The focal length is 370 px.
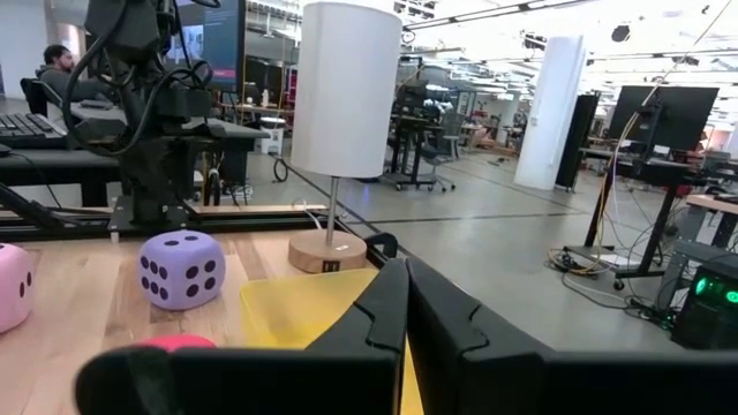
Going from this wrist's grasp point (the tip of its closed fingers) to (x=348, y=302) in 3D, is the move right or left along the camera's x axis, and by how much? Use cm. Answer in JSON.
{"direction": "left", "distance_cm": 4.0}

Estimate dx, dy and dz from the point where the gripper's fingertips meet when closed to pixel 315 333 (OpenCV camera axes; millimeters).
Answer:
(-80, 139, 364)

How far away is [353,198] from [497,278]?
204.3cm

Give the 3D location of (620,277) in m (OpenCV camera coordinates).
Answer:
(1.941, 0.535, 2.900)

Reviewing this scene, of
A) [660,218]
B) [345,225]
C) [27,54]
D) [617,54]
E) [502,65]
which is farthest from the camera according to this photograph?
[502,65]

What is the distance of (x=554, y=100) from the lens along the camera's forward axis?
5.00m

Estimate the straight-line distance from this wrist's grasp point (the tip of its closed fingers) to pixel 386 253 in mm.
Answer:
637

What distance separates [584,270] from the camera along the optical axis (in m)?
3.02

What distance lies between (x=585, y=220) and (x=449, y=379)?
530.7 centimetres

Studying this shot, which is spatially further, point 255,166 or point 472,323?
point 255,166

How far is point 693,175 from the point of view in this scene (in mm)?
2583

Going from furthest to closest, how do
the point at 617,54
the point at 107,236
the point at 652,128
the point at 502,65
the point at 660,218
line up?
the point at 502,65 → the point at 617,54 → the point at 660,218 → the point at 652,128 → the point at 107,236

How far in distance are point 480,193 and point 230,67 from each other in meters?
4.75

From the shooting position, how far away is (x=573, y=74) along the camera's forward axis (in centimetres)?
483.8

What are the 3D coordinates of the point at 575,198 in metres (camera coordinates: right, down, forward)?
(2.993, -0.138, 5.467)

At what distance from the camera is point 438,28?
5941 millimetres

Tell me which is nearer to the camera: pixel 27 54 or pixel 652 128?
pixel 652 128

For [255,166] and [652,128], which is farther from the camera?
[255,166]

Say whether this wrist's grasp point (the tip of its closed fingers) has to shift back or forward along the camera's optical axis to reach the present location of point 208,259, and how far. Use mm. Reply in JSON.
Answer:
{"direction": "forward", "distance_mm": 379}

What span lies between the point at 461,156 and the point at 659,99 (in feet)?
12.96

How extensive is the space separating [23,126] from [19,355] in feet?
3.00

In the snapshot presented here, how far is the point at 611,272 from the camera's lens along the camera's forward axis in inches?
123.68

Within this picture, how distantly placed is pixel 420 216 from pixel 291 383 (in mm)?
4015

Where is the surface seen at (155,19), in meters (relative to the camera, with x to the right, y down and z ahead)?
(-0.224, -0.197, 0.388)

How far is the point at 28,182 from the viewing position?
0.84 m

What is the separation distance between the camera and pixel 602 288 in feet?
9.26

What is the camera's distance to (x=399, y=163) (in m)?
5.53
